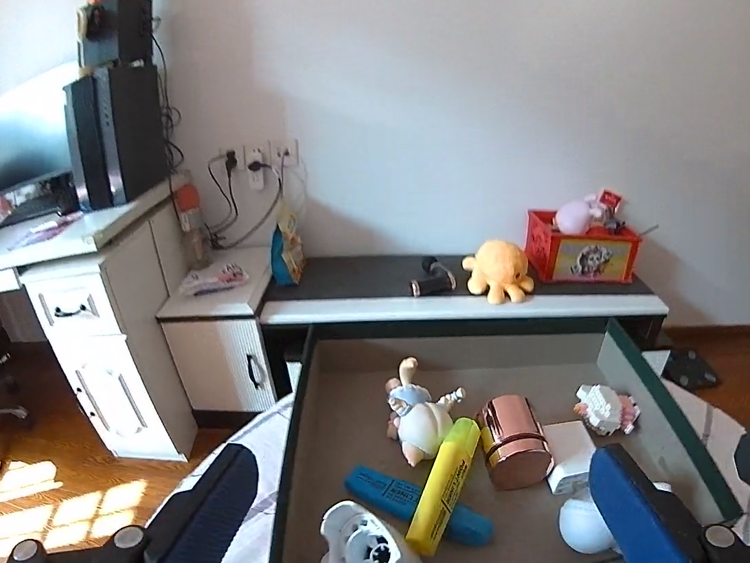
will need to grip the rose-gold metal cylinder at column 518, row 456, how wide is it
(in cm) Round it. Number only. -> 4
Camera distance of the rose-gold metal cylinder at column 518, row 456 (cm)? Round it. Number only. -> 26
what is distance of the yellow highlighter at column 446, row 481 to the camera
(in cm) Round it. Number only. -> 25
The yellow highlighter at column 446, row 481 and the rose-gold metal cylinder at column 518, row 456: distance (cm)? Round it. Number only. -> 5
